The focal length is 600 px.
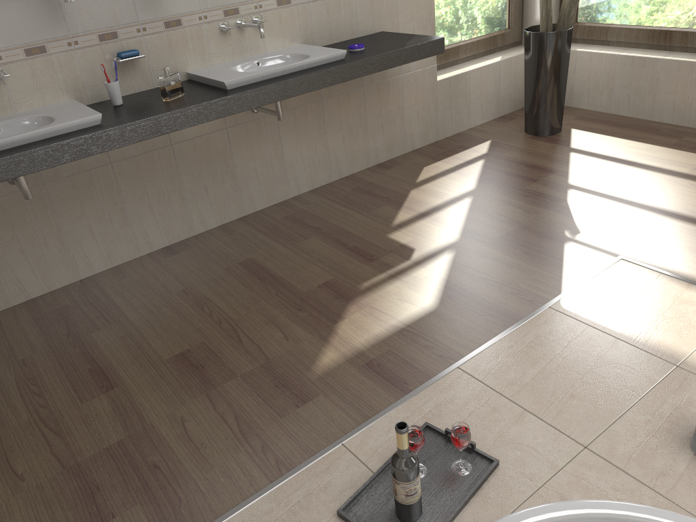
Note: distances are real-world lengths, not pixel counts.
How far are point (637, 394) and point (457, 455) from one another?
0.62 m

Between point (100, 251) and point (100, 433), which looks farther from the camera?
point (100, 251)

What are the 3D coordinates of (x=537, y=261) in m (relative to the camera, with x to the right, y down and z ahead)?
(0.82, 0.00, 2.60)

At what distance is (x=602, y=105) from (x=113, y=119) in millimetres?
3311

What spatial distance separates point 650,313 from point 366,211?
4.97 ft

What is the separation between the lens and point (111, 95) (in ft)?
8.36

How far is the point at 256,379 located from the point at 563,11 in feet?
9.61

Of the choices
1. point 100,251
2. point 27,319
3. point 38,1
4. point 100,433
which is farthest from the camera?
point 100,251

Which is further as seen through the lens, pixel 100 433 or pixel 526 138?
pixel 526 138

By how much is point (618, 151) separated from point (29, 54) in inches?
123

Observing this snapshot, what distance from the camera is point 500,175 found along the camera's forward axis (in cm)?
345

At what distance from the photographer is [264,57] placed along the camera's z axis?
9.79 ft

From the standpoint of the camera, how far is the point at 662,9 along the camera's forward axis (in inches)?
151

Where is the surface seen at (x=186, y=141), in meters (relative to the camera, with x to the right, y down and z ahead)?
(-0.80, -0.60, 2.99)

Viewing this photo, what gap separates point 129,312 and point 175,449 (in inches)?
35.7

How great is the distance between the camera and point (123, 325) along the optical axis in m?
2.52

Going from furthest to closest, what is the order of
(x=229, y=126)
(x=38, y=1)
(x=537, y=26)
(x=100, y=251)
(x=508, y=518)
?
(x=537, y=26) > (x=229, y=126) > (x=100, y=251) > (x=38, y=1) > (x=508, y=518)

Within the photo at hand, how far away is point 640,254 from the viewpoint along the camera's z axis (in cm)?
256

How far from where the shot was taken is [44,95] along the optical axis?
255 cm

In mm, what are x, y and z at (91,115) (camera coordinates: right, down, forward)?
(-990, -563, 2326)

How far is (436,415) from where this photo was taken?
1.88m

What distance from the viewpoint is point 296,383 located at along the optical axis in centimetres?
208

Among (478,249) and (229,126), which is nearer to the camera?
(478,249)
